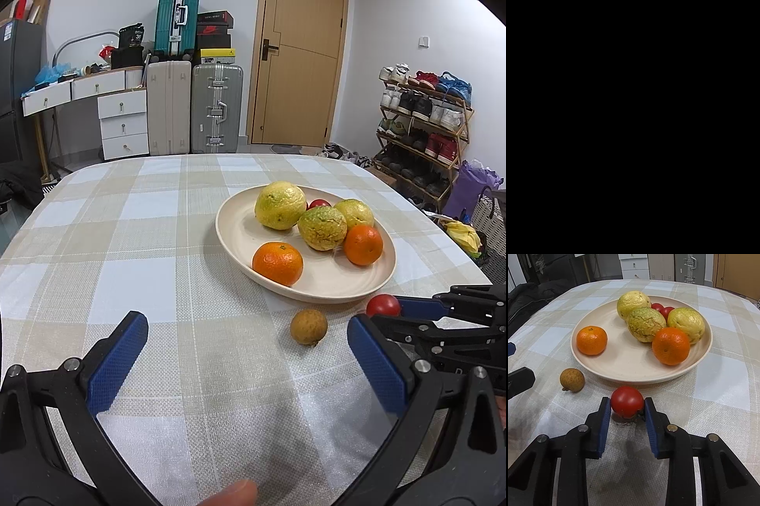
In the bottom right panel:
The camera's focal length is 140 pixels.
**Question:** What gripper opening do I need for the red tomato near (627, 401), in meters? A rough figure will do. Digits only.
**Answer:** 0.03

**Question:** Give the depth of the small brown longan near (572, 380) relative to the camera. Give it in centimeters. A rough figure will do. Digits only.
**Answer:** 15

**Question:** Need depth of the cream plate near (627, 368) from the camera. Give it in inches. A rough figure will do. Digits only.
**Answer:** 7

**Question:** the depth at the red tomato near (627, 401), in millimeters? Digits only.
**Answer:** 117

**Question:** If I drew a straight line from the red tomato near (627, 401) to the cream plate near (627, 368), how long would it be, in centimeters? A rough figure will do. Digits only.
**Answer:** 7

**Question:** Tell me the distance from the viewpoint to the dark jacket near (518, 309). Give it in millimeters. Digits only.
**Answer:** 533

